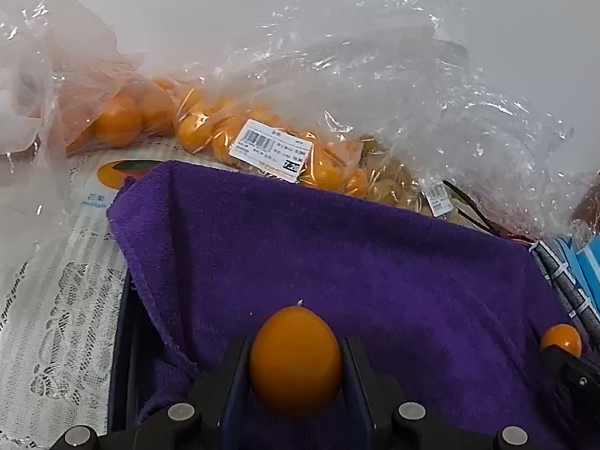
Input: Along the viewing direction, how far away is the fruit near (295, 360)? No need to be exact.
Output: ~100 mm
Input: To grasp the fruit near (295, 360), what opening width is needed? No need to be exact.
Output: ~28 mm
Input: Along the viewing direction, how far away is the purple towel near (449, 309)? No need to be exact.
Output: ~232 mm
